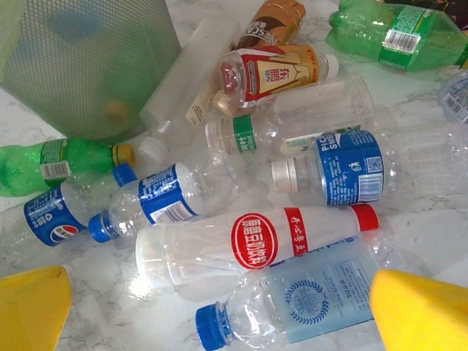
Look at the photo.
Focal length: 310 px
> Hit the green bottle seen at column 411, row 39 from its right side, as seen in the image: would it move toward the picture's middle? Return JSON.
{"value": "yes"}
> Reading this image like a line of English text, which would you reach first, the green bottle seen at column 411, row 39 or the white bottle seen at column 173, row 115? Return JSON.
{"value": "the white bottle"}
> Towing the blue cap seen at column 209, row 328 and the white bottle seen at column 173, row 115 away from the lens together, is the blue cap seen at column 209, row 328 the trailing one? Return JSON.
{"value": "yes"}
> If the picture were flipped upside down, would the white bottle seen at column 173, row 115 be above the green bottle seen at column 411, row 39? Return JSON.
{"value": "yes"}
